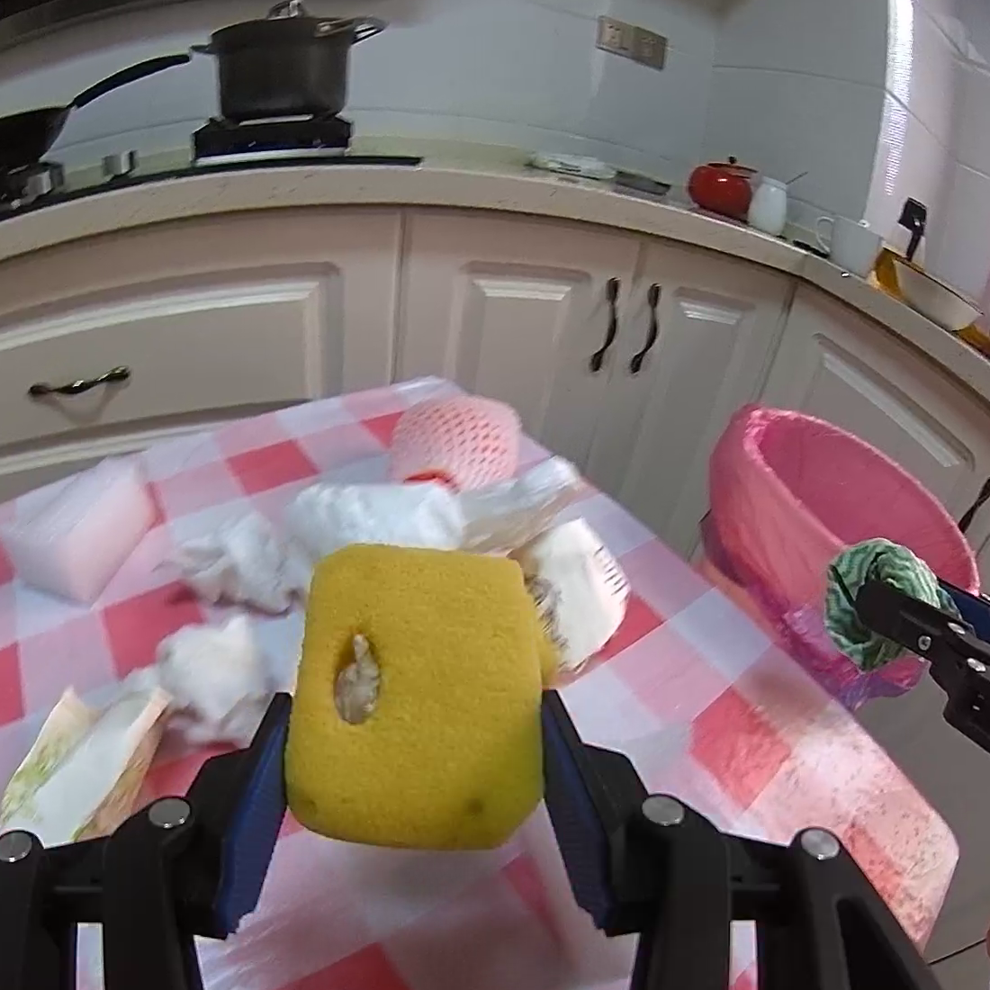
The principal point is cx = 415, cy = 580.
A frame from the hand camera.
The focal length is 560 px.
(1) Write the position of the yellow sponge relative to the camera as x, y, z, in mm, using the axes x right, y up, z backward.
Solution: 5, -39, -105
